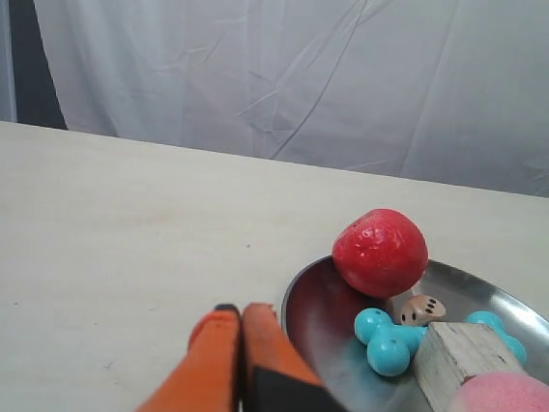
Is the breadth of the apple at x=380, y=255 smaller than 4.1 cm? no
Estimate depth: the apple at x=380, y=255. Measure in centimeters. 41.2 cm
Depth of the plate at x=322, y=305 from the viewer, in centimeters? 42.8 cm
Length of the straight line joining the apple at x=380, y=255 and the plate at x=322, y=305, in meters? 0.068 m
